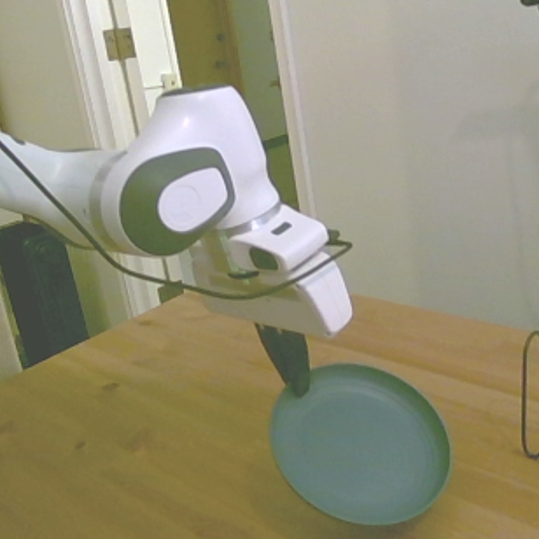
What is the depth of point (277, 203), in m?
0.682
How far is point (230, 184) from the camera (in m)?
0.615
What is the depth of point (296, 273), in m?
0.638
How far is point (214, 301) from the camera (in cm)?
77.0
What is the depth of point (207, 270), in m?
0.749
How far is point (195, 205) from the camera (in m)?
0.586
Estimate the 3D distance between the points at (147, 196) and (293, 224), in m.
0.158
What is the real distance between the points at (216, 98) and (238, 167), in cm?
6.6
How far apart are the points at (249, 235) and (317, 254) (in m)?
0.068
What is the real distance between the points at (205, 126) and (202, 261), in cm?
19.1
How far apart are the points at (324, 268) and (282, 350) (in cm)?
13.7
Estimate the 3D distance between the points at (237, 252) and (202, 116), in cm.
13.5
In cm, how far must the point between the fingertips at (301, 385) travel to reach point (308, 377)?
1.6
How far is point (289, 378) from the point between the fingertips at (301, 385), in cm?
2.1
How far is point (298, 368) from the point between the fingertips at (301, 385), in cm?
3.7
